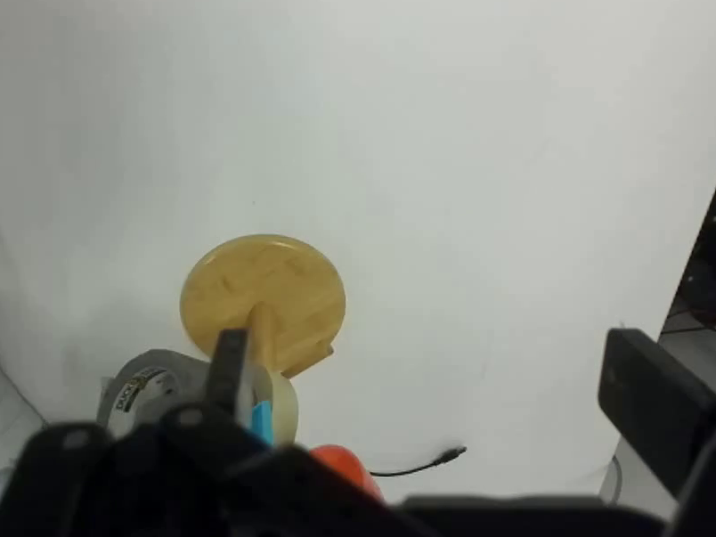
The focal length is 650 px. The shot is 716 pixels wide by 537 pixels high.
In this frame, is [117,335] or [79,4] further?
[117,335]

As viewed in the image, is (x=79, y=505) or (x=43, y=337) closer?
(x=79, y=505)

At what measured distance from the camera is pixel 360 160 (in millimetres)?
591

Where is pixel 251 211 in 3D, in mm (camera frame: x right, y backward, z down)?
(-100, -603, -53)

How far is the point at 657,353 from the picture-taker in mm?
145

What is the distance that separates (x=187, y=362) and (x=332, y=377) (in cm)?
29.7

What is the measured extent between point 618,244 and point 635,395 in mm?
559

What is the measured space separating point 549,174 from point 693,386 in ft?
1.683

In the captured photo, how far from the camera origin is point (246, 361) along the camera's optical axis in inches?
5.79

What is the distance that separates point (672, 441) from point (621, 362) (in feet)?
0.078

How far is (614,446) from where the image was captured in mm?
836

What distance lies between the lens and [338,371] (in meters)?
0.719

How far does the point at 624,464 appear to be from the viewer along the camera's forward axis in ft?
3.011

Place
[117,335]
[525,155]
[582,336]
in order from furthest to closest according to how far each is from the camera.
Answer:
[582,336]
[117,335]
[525,155]

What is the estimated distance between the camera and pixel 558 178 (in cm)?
62.6

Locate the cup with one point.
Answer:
(345, 468)

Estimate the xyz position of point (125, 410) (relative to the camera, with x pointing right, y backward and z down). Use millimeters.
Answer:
(-160, -435, 98)

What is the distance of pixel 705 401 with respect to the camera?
0.433 feet
